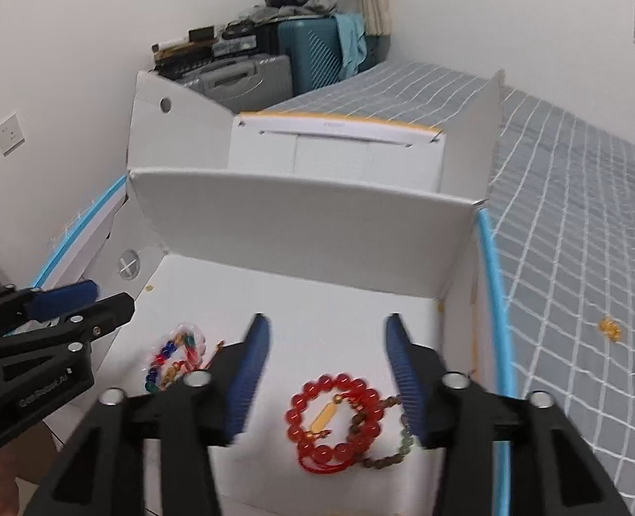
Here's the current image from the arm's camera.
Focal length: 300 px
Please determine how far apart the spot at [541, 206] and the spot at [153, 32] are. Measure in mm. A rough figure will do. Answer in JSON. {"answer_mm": 1096}
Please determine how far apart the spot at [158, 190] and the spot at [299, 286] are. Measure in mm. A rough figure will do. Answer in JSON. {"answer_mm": 175}
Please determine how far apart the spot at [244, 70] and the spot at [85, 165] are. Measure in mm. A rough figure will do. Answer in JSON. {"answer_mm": 565}
